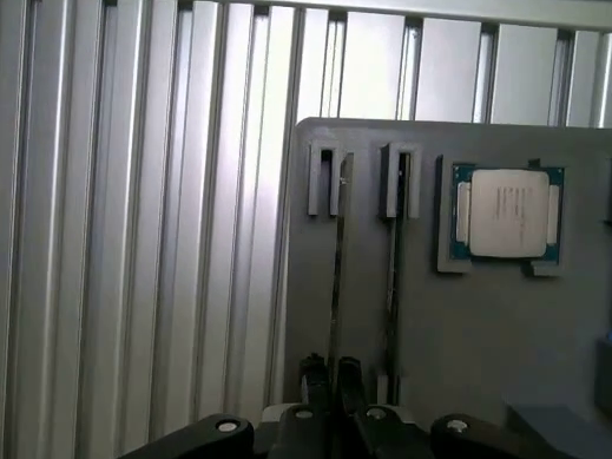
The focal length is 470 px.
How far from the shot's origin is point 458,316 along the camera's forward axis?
23.8 cm

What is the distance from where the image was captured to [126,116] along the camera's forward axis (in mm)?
242

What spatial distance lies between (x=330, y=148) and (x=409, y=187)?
0.04m

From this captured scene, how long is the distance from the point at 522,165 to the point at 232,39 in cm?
16.2

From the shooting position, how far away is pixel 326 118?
9.38 inches

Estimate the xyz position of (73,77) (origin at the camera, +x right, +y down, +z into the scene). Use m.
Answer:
(-0.123, -0.080, 0.241)

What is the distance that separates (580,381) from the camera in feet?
0.79

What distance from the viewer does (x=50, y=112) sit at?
0.24 metres

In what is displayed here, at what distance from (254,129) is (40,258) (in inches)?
5.25

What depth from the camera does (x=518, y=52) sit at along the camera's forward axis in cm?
24.4

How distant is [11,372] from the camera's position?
244 mm

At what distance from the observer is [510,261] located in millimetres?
238

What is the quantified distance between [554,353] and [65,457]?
0.27m

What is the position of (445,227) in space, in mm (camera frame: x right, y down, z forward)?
(68, -1, 228)
